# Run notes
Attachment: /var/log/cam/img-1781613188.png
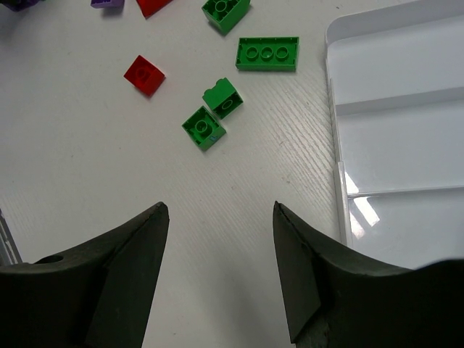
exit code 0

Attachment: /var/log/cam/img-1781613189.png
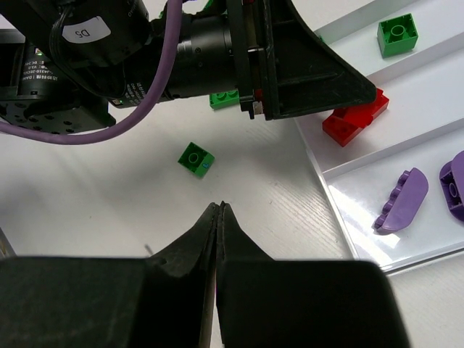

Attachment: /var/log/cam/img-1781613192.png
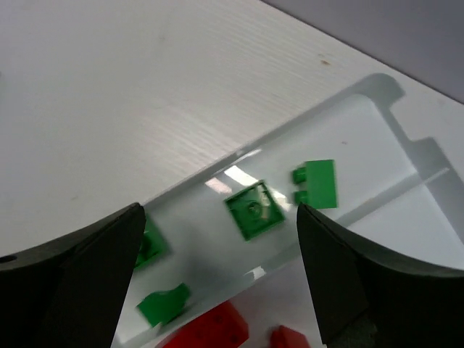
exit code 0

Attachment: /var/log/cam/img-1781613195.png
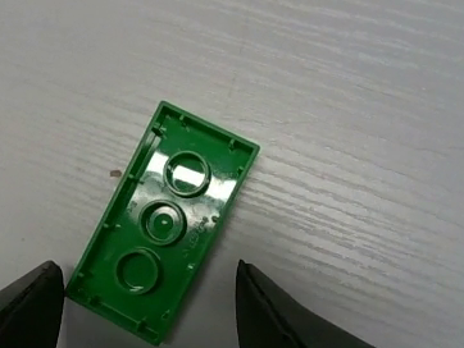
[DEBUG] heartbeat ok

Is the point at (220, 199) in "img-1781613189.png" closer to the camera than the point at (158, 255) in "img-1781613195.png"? no
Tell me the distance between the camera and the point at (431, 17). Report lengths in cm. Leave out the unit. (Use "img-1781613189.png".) 31.7
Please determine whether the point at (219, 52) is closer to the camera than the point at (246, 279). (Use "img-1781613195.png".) no
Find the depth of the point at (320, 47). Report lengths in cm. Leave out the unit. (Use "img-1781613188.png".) 29.2
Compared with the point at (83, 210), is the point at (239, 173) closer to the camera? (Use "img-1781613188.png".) yes
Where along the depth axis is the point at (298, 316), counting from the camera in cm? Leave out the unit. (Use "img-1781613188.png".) 9.5
